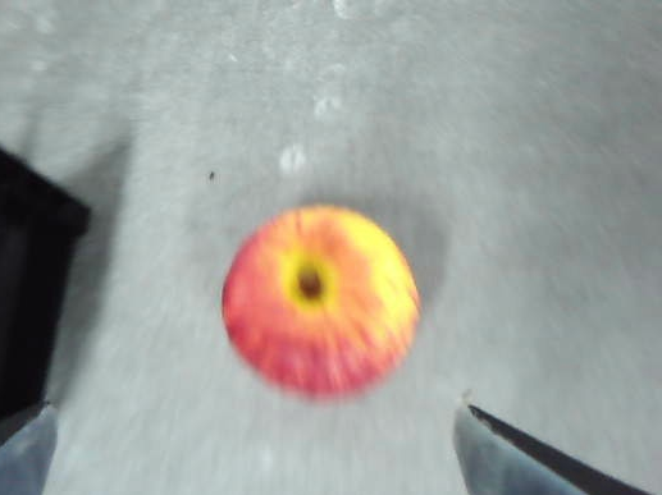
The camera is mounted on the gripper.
* **range to the apple at (x=319, y=301) from gripper tips:** 77 mm
